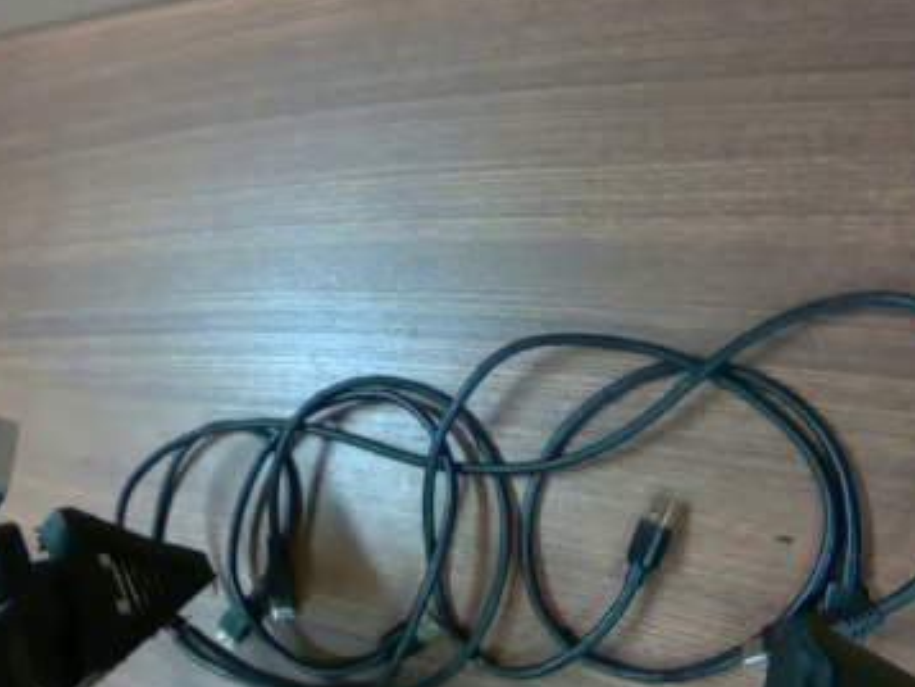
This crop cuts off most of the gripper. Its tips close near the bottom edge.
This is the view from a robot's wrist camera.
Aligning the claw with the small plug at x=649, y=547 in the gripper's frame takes 0.10 metres to the right and 0.15 metres down.
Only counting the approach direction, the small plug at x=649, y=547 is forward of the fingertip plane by 0.21 metres.
